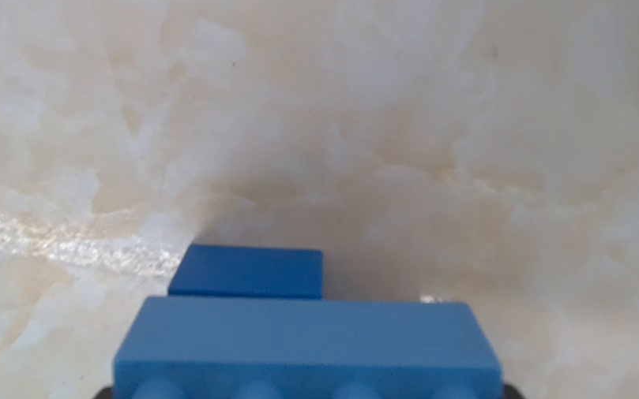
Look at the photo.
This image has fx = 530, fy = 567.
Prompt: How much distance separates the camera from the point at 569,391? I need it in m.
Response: Approximately 0.139 m.

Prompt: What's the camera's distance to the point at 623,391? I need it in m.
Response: Approximately 0.139 m.

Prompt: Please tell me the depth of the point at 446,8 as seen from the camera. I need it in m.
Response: Approximately 0.109 m.

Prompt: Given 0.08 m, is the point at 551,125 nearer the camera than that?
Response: No.

